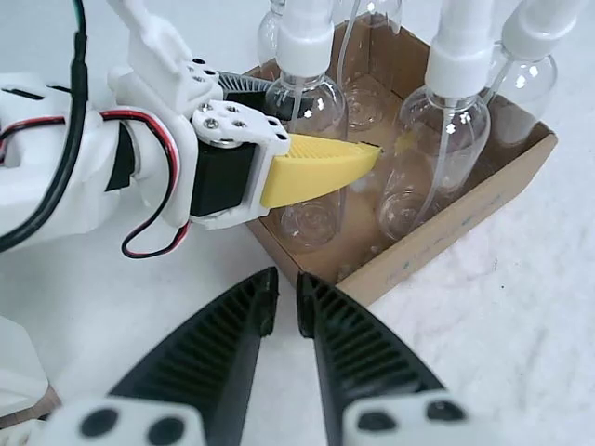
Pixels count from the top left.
Estimate the camera's range to the cardboard box at (437, 241). No need to be exact. -> around 244 mm
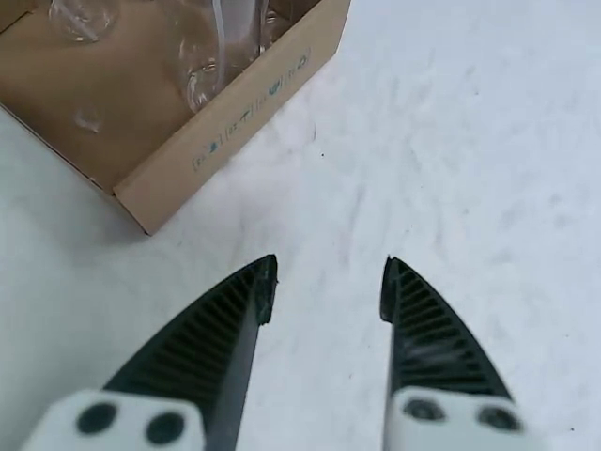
Estimate the camera's range to the point at (110, 151). No need to be exact. -> around 230 mm
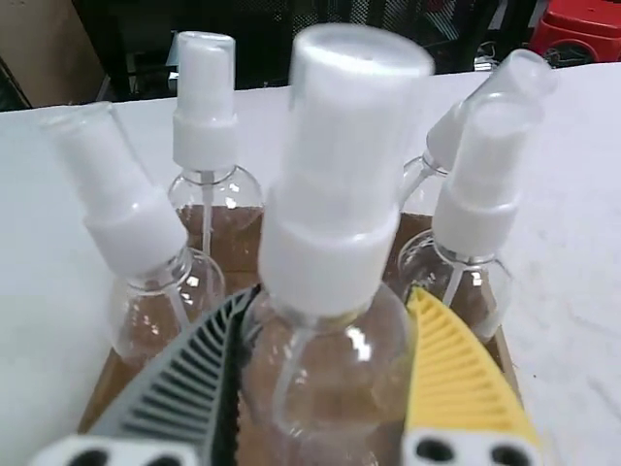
Estimate the camera's range to the point at (44, 410). No need to be exact. -> around 184 mm
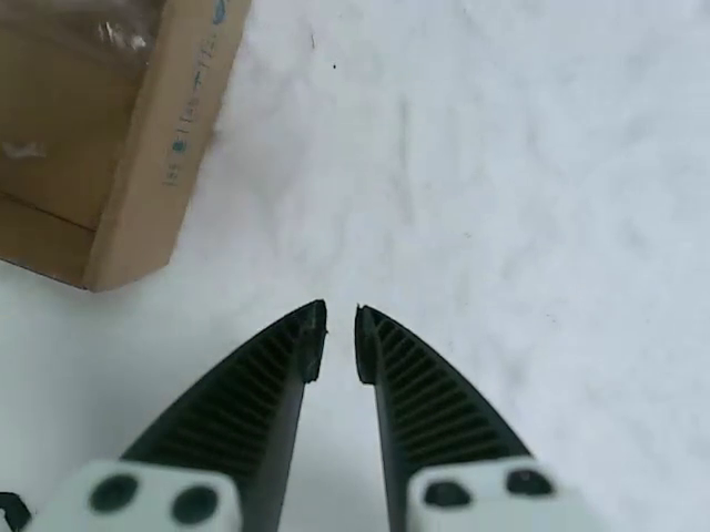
Estimate the camera's range to the point at (191, 224). No need to be exact. -> around 203 mm
